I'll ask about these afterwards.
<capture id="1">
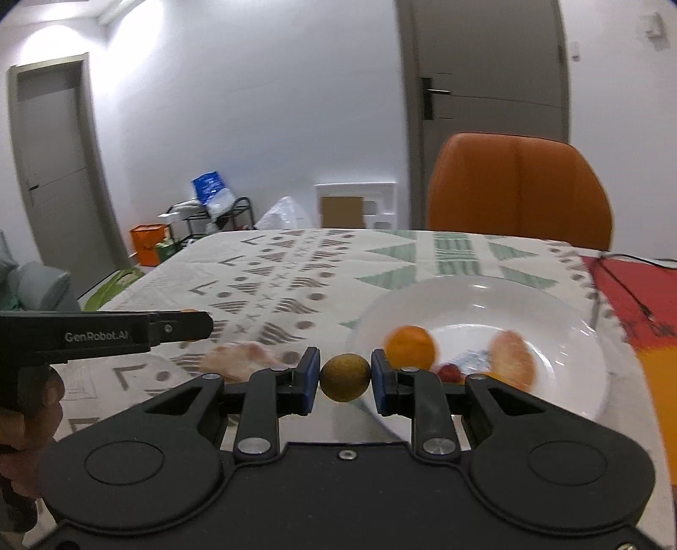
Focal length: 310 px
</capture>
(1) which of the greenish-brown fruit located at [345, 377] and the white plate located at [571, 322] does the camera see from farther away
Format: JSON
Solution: {"estimate": "white plate"}
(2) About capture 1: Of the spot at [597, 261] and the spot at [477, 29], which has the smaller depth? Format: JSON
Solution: {"estimate": "spot at [597, 261]"}
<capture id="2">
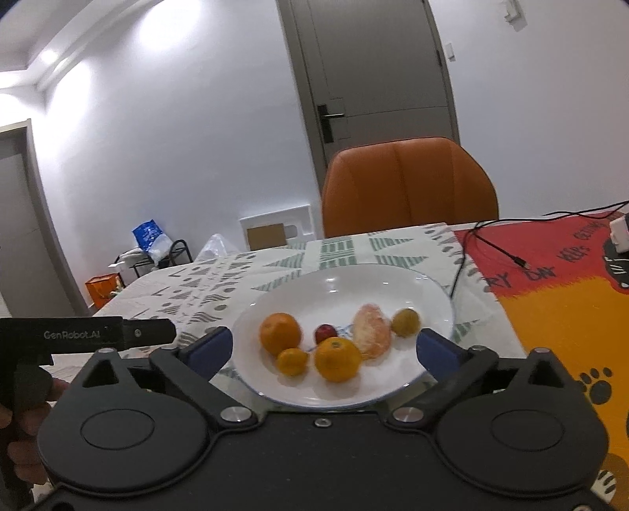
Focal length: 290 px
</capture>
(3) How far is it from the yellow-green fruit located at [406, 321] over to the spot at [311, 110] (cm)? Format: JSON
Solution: {"estimate_cm": 157.3}
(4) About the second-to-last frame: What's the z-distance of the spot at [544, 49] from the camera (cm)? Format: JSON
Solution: {"estimate_cm": 103.8}
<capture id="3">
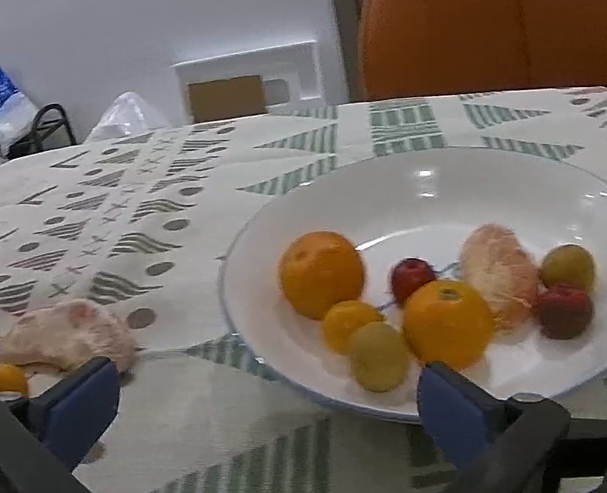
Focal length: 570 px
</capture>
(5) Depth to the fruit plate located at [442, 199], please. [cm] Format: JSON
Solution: {"estimate_cm": 32.6}
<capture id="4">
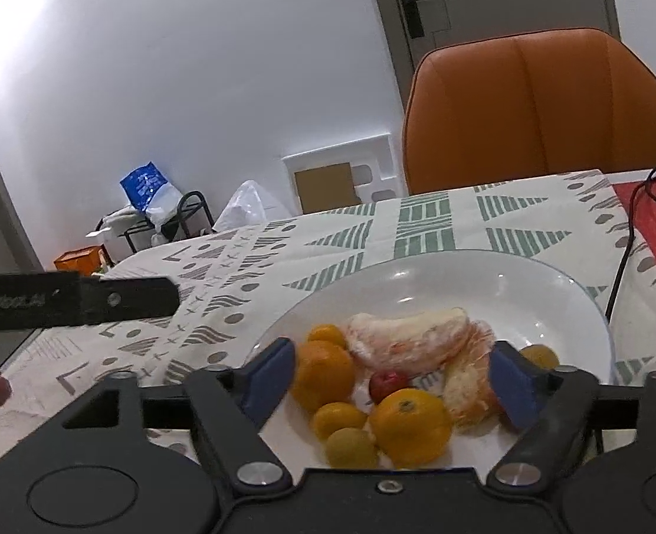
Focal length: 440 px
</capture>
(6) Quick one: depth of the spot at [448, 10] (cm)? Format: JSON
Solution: {"estimate_cm": 134.9}
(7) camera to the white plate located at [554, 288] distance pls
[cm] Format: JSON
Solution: {"estimate_cm": 23.3}
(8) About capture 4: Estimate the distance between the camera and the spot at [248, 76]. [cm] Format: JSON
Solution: {"estimate_cm": 167.5}
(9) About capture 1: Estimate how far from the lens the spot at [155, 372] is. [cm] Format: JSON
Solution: {"estimate_cm": 26.5}
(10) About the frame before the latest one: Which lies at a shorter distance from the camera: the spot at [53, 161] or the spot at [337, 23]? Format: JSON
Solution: {"estimate": "spot at [53, 161]"}
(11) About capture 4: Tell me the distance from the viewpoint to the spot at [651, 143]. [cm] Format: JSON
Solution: {"estimate_cm": 53.9}
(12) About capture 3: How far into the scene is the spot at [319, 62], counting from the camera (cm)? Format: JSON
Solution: {"estimate_cm": 169.8}
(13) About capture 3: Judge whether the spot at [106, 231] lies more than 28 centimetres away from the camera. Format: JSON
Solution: {"estimate": true}
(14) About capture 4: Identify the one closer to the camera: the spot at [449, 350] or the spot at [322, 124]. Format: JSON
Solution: {"estimate": "spot at [449, 350]"}
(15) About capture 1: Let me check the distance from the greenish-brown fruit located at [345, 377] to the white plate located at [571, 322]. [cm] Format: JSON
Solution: {"estimate_cm": 22.3}
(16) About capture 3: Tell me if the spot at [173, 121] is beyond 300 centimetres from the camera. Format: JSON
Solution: {"estimate": false}
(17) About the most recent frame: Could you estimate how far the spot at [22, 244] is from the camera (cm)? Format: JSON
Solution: {"estimate_cm": 229.7}
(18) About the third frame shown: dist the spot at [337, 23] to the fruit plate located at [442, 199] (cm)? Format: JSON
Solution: {"estimate_cm": 145.4}
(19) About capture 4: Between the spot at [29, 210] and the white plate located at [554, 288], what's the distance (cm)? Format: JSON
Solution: {"estimate_cm": 299.7}
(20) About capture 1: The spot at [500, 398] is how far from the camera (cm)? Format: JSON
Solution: {"estimate_cm": 7.6}
